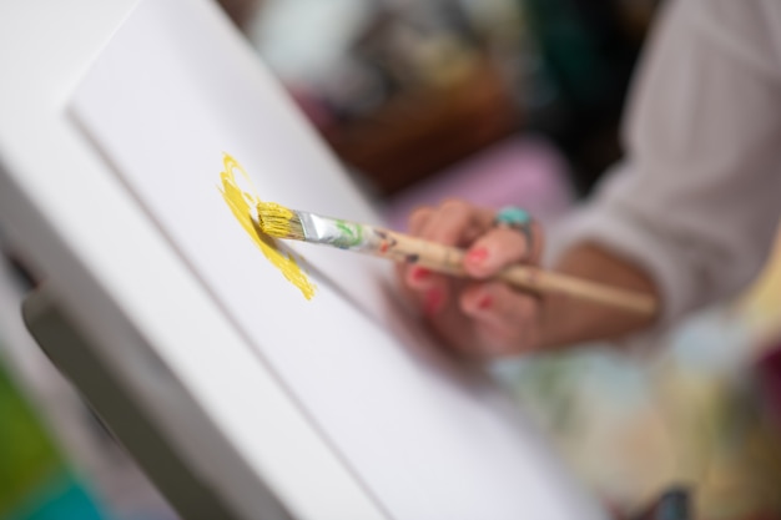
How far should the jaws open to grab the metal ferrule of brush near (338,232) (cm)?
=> 1.1 centimetres
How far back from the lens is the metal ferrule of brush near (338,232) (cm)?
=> 50.4 centimetres
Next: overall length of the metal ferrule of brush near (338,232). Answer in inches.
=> 1.3 inches
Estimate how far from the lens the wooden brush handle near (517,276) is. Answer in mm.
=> 641 millimetres
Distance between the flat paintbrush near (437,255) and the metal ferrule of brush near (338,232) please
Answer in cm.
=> 8.6 centimetres
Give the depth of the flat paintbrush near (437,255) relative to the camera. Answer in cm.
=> 57.7 centimetres
